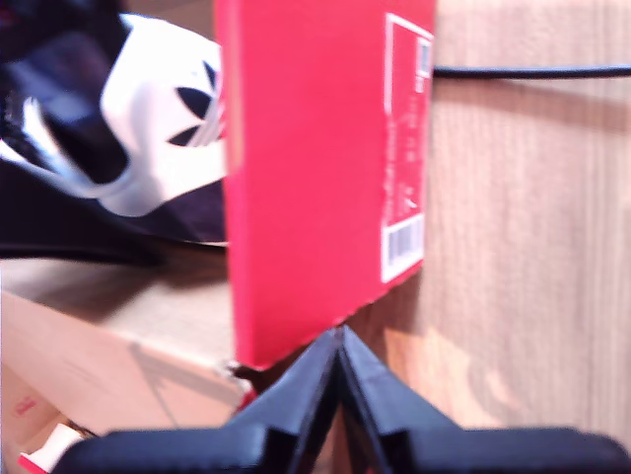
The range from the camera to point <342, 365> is 4.4in.
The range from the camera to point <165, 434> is 2.3in.
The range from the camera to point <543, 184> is 6.6in.
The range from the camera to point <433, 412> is 3.3in.
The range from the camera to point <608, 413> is 6.6in.
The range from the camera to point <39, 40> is 5.3in.
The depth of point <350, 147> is 5.1in.
